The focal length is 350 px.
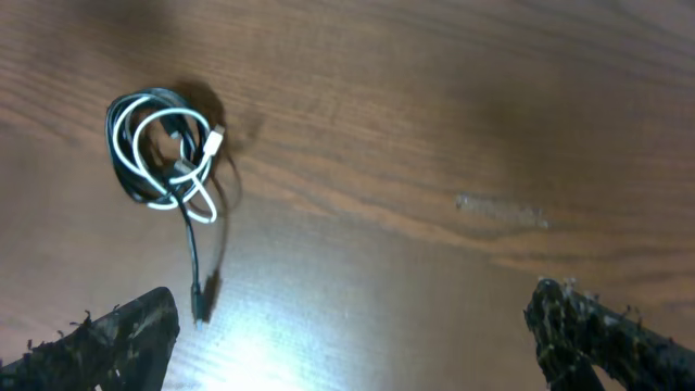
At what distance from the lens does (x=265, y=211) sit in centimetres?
32.9

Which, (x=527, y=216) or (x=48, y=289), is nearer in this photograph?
(x=527, y=216)

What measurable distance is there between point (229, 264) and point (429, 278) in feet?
0.60

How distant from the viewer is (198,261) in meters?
0.33

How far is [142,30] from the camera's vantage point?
357 mm

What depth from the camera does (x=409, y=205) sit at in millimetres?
319

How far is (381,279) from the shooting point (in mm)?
314

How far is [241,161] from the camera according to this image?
1.100ft

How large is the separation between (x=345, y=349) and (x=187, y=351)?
146mm

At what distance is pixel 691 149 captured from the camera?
0.30 metres

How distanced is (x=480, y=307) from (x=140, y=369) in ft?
0.93

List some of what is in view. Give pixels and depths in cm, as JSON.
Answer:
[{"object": "plug", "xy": [197, 294], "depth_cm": 31.3}]

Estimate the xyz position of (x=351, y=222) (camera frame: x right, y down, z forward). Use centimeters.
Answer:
(0.7, 2.6, 32.1)

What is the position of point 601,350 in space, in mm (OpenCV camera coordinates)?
(51, 31, 69)

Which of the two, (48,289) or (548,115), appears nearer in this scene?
(548,115)

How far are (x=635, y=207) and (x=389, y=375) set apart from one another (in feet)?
0.85

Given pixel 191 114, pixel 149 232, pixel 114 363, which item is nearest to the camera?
pixel 114 363

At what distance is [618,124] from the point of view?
1.020 feet
